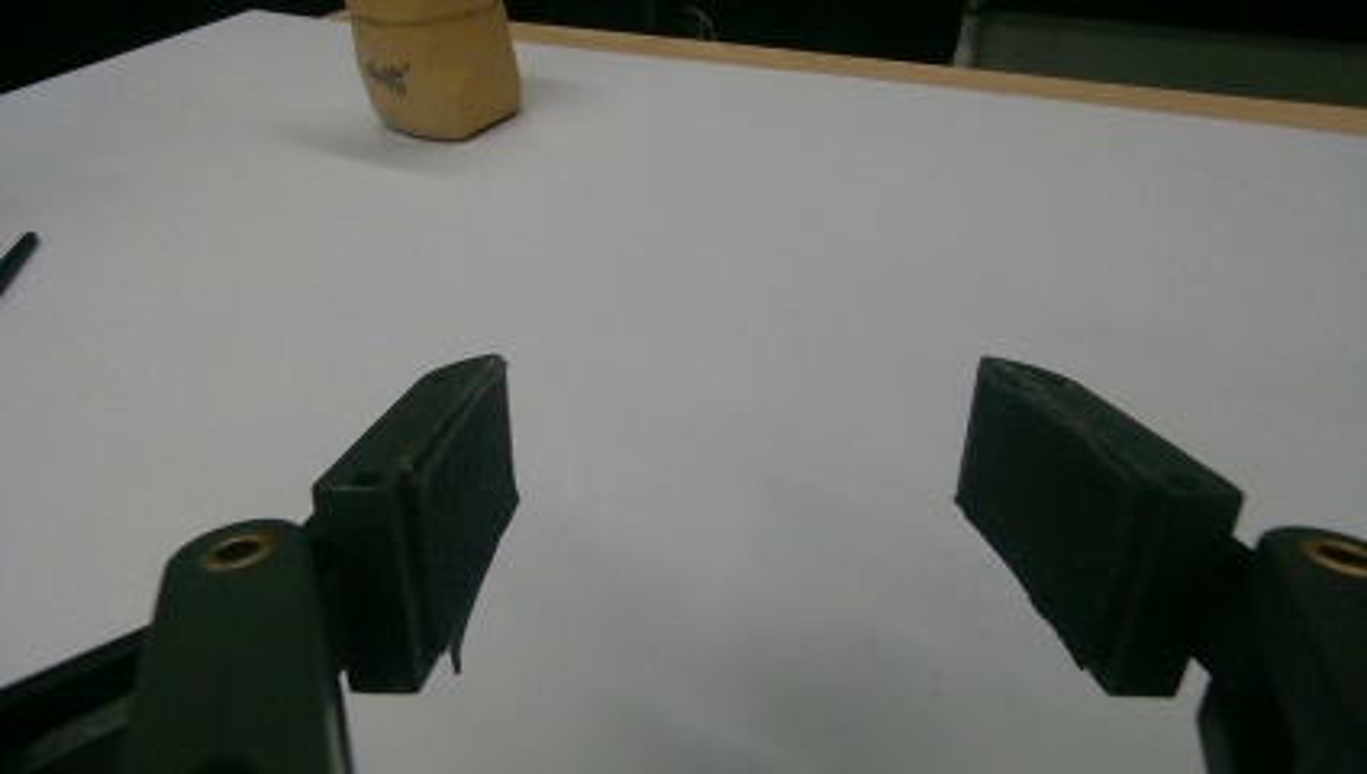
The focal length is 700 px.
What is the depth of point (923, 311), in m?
0.234
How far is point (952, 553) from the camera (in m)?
0.166
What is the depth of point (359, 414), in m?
0.216
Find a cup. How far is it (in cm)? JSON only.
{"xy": [433, 43], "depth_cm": 33.2}
